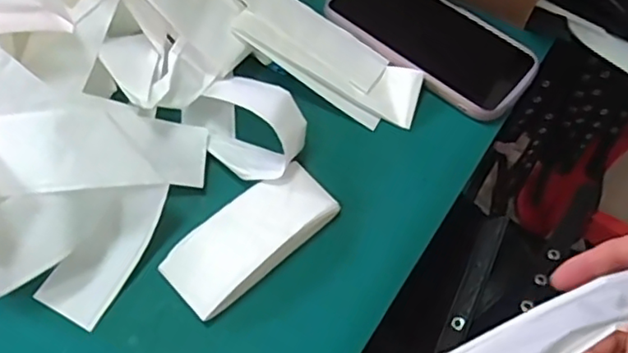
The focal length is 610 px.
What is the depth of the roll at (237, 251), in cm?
40.0
